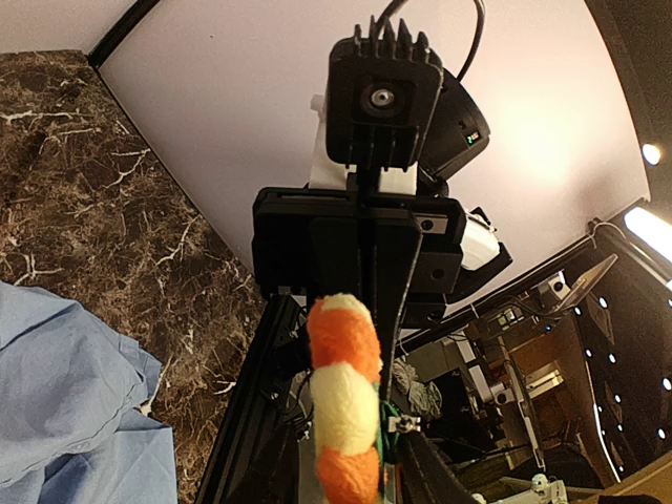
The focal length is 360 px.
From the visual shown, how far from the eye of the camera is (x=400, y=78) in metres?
0.103

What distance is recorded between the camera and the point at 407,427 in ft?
0.275

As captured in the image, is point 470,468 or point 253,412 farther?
point 470,468

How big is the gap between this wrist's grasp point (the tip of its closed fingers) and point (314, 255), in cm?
7.4

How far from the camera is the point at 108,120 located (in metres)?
0.572

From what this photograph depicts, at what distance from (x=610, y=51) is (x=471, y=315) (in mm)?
701

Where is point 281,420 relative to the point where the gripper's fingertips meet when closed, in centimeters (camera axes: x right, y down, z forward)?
(-9.1, 25.1, 49.8)

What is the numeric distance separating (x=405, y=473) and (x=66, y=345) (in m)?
0.313

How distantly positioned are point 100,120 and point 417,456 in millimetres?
720

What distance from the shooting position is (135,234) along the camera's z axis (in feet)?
1.712

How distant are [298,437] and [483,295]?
0.536 m

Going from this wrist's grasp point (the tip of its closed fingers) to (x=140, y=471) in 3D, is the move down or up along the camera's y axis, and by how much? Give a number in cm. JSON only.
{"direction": "down", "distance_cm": 19.4}

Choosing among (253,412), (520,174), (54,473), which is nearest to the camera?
(54,473)

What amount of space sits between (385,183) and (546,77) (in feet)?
2.166

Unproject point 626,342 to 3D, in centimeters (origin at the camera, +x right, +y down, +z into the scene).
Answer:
(375.8, 119.0, 341.3)

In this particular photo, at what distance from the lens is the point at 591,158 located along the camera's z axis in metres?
0.638

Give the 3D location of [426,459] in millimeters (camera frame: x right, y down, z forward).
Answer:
(21, 47, 69)

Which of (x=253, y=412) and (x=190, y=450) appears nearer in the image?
(x=190, y=450)

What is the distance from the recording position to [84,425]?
20.9cm

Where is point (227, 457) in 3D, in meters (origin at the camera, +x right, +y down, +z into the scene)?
(-0.149, 0.298, 0.443)

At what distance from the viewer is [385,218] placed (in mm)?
152

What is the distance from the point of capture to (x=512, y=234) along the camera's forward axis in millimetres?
744

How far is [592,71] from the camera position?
0.556 metres

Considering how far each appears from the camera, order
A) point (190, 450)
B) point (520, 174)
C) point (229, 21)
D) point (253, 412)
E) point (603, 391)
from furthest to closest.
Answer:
point (603, 391) > point (520, 174) > point (229, 21) > point (253, 412) > point (190, 450)

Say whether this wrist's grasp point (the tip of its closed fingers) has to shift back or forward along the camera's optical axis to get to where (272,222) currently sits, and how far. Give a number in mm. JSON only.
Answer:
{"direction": "forward", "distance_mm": 63}

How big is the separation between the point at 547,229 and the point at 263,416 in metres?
0.715

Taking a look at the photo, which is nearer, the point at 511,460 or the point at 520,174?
the point at 520,174
